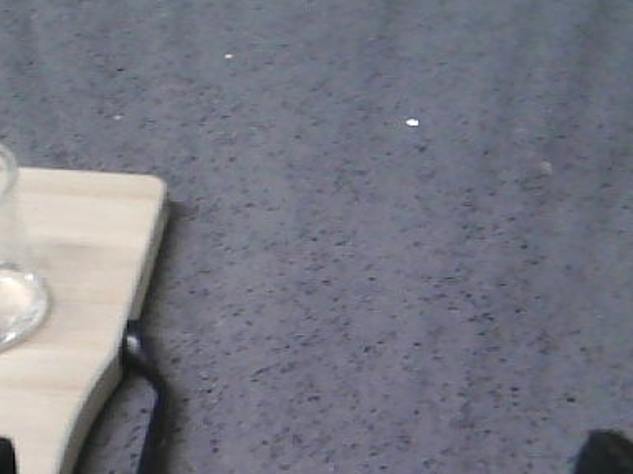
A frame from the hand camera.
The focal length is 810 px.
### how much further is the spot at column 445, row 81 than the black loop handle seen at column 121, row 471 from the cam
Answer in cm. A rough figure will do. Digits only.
19

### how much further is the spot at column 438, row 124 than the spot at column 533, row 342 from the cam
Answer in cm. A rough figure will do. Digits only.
11

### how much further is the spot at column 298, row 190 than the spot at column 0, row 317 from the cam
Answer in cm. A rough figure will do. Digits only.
9

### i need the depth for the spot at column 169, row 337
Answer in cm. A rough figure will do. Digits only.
31

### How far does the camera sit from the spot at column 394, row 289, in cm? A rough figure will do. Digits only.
33

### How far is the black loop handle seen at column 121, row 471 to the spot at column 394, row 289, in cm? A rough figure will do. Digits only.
13

